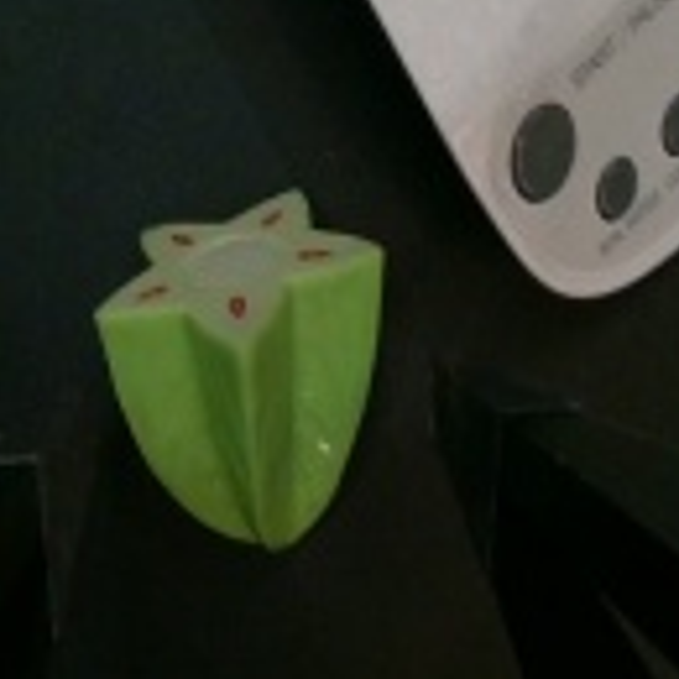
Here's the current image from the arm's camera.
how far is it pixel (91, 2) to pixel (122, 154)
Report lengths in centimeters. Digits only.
2.2
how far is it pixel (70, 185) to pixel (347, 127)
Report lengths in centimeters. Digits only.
5.2
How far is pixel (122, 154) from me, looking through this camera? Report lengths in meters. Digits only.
0.148
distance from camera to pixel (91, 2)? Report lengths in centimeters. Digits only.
14.4
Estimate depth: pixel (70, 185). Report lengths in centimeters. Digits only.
14.7
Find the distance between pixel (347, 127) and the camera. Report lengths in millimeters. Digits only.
153
